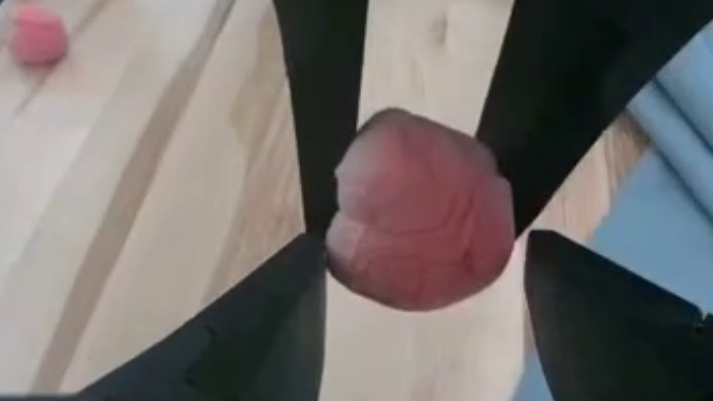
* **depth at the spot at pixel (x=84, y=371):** 0.264 m
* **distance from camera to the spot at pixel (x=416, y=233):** 0.098 m
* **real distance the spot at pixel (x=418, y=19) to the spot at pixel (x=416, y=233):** 0.329 m
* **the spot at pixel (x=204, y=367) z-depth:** 0.064 m
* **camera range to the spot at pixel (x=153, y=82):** 0.364 m
